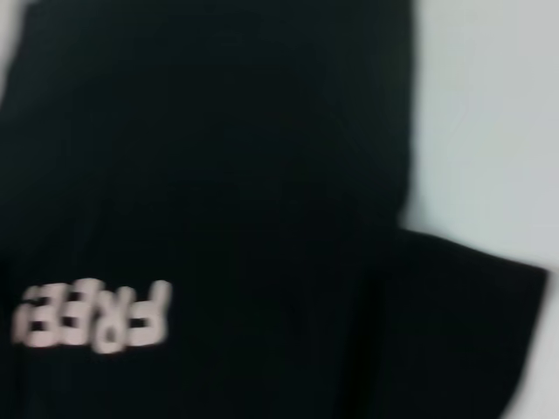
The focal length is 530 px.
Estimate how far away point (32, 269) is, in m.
0.490
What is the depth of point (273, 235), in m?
0.360
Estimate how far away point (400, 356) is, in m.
0.286
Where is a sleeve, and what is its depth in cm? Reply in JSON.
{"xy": [460, 307], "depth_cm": 27.9}
